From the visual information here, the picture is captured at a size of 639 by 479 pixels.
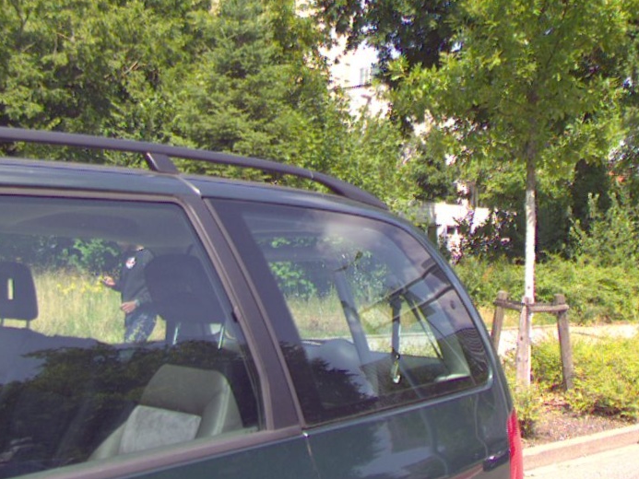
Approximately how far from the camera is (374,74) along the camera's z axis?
30.5 feet

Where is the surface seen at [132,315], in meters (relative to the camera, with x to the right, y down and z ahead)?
(-0.43, 0.17, 2.07)

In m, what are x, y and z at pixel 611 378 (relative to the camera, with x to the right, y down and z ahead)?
(2.75, 1.28, 9.08)

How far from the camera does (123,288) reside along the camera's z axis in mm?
1803

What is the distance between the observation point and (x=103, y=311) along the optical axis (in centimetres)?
224

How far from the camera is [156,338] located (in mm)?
3535

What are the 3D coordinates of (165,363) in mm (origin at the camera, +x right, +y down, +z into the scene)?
(-619, 472, 3563)

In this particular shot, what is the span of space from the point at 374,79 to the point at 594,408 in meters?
3.73

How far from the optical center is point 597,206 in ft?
78.1

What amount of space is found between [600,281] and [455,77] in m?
14.1

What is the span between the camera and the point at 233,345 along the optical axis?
143 inches

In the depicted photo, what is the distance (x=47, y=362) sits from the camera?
3315 millimetres

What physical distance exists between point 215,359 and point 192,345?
0.13 m

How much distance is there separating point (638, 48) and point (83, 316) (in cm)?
2484

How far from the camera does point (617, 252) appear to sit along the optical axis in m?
23.3

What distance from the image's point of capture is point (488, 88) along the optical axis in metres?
8.87

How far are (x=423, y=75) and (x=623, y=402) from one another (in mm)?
3552

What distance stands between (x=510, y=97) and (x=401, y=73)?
3.72 ft
